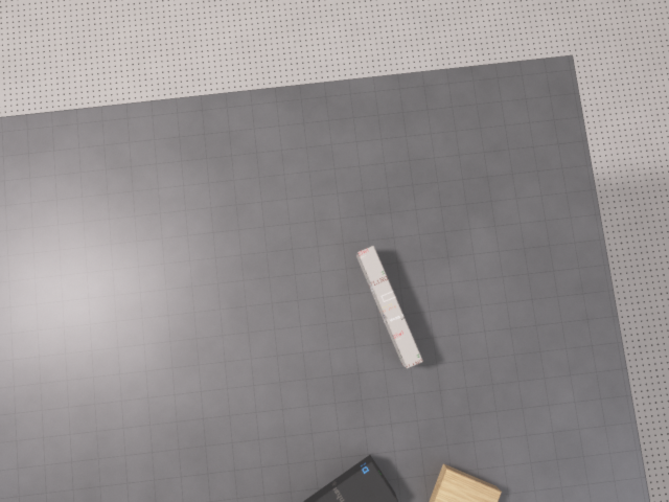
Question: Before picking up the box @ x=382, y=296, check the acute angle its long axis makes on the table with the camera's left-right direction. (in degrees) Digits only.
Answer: 67

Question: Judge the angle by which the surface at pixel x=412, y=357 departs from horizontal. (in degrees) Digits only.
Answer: 0

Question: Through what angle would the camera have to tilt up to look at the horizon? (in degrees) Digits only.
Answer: 83

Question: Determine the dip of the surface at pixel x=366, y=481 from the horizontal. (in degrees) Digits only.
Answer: 0

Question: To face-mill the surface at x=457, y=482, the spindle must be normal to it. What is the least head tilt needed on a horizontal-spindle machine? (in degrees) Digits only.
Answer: 90

